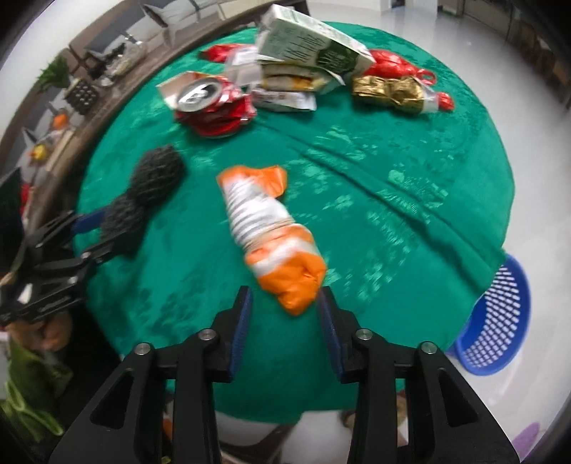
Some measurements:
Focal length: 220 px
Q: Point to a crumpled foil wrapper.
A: (268, 228)
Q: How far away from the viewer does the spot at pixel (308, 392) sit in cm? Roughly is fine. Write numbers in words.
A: twelve centimetres
